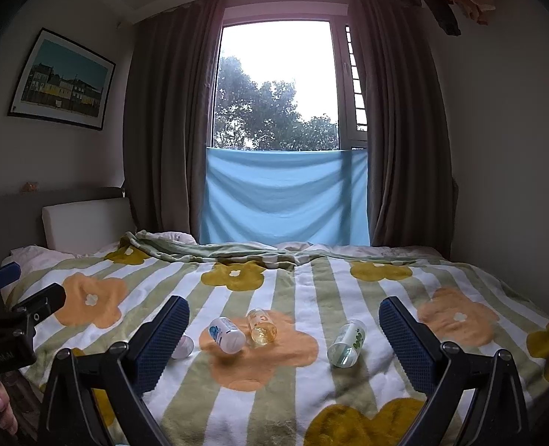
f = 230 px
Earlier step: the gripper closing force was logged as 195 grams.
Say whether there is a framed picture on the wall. Yes, a framed picture hangs on the wall.
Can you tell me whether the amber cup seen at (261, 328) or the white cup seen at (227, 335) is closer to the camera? Pretty sure it's the white cup.
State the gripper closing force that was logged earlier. The logged gripper closing force was 195 grams.
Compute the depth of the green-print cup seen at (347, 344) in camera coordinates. Roughly 0.375 meters from the viewpoint.
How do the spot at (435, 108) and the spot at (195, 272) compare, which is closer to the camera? The spot at (195, 272).
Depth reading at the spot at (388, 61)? About 1.020 meters from the camera.
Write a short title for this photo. Bedroom seen past gripper jaws
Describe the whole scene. A bed with a striped, flower-patterned cover fills the lower part of the view, with a few small cup-like containers lying on it. Behind it is a tall window with dark curtains and a light blue cloth across its lower part. Dark gripper jaws show in the foreground.
